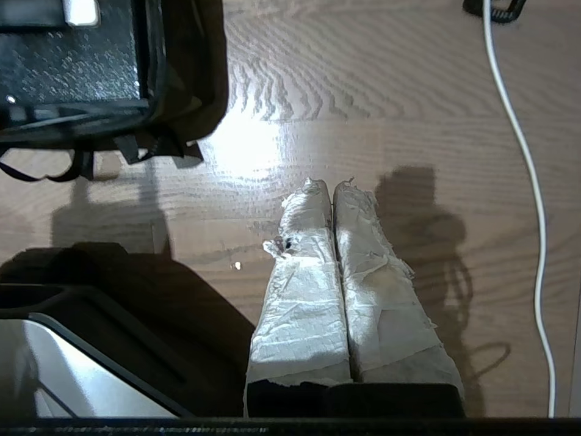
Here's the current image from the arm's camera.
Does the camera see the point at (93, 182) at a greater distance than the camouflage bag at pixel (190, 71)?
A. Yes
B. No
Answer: A
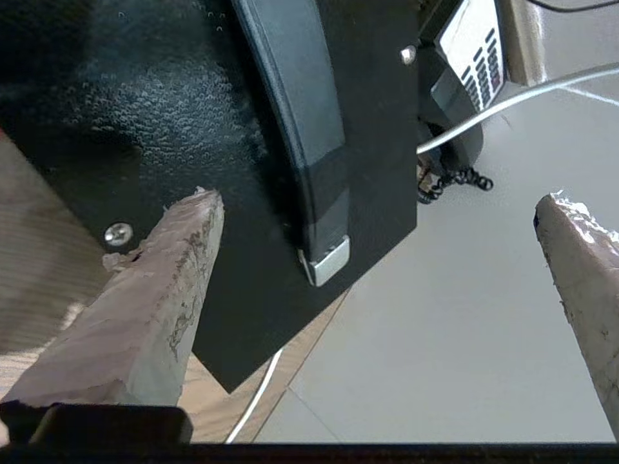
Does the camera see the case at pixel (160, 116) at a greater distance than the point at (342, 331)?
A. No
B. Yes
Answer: A
